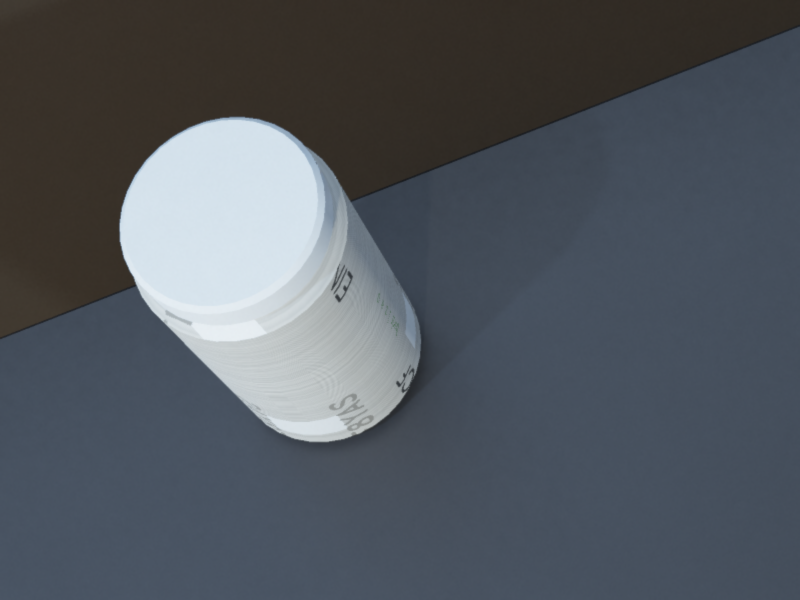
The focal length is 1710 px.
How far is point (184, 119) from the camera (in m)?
1.229
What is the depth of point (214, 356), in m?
0.599
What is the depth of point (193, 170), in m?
0.582
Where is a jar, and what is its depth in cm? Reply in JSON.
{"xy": [271, 278], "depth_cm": 56.0}
